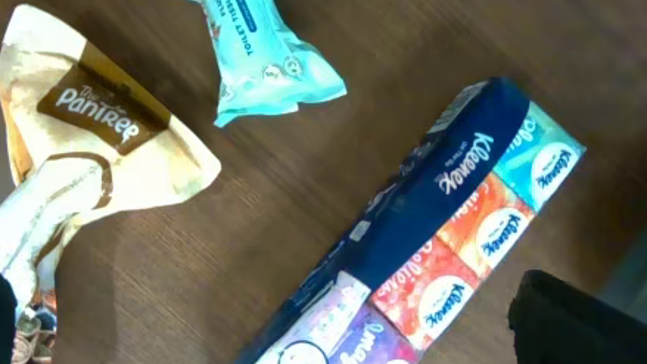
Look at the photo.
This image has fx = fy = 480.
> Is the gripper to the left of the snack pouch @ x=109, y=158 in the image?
no
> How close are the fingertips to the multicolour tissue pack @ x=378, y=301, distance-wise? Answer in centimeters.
19 centimeters in a straight line.
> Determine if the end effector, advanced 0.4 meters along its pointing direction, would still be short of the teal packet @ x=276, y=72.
no
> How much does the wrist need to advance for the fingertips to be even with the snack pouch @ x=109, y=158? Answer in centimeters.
It's 17 centimeters.
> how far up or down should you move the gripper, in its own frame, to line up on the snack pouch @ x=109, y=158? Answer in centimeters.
Move the gripper 6 centimeters down.
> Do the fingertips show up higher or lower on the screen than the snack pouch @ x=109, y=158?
The fingertips are lower in the picture.
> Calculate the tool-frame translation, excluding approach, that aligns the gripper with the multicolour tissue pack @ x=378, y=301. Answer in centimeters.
Shift 5 centimeters right and 13 centimeters down.
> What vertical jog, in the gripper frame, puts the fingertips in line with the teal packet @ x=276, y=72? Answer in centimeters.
Move 2 centimeters down.
